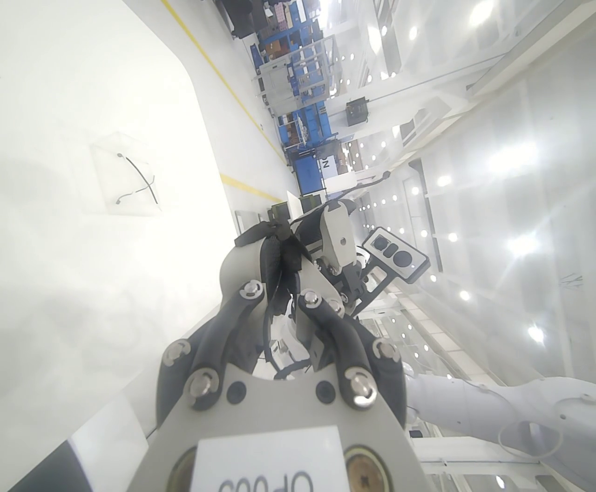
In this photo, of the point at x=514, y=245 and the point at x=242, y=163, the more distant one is the point at x=514, y=245.
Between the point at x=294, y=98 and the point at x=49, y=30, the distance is 18.6ft.
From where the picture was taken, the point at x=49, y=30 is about 0.8ft away.
